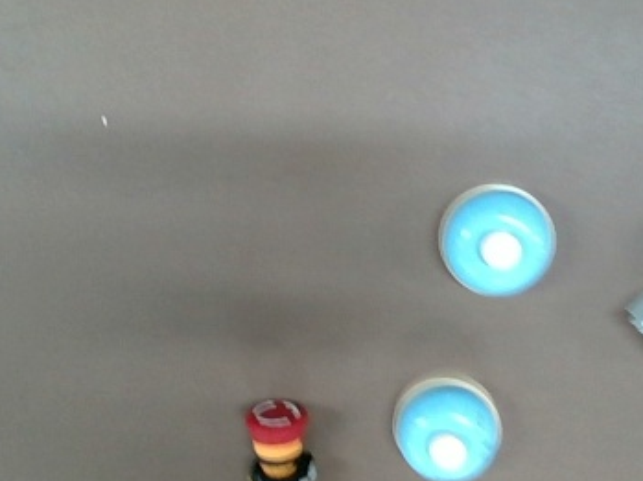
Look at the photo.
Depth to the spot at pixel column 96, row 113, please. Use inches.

17.2 inches

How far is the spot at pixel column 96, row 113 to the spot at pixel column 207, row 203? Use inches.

3.3 inches

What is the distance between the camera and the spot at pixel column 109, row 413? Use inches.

18.4 inches

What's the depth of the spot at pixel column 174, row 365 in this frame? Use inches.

17.9 inches

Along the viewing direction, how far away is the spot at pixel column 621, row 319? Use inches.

16.1 inches

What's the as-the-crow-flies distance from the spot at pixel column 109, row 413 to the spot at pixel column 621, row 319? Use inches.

12.9 inches

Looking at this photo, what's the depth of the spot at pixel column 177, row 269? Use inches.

17.5 inches

